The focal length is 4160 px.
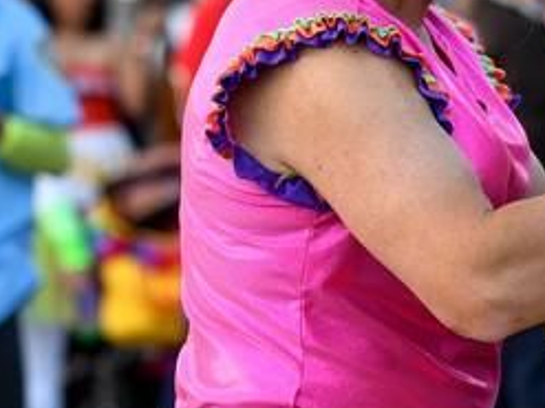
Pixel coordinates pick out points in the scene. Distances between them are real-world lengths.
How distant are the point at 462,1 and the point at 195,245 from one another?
8.10 m

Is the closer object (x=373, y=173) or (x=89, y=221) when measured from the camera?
(x=373, y=173)

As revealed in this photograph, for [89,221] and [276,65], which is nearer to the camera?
[276,65]

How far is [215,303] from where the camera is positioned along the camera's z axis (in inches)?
180

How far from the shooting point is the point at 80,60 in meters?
16.6

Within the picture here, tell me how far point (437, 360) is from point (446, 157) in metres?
0.37

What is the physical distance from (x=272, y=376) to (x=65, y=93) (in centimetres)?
556

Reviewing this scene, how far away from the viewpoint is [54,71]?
10.1 meters

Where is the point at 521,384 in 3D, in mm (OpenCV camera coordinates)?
(826, 600, 13780)

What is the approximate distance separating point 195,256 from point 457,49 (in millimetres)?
478

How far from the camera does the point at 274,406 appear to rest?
4.51m

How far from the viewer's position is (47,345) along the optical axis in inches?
590

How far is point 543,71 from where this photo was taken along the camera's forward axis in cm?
1307

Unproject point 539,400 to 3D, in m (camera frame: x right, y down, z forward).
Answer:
(0.88, 0.65, 13.66)

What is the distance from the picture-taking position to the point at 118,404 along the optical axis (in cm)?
1714

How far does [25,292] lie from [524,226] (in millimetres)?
5400

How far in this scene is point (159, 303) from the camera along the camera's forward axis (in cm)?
1579

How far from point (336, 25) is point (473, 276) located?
34cm

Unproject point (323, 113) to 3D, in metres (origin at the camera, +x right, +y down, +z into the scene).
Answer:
(0.05, -0.09, 4.32)

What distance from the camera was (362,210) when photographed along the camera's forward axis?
427 cm
